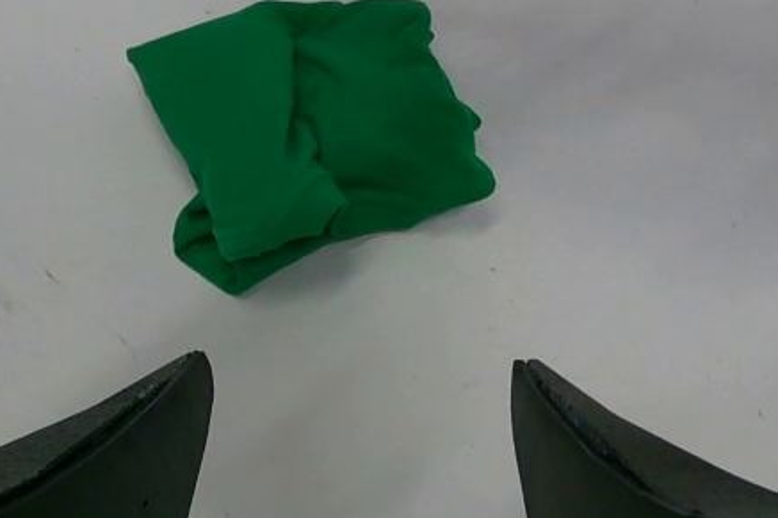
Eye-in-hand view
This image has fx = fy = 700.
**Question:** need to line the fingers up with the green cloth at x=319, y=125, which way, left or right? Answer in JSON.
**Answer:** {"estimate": "left"}

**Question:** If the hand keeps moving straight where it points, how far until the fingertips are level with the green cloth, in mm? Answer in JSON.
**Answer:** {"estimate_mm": 242}

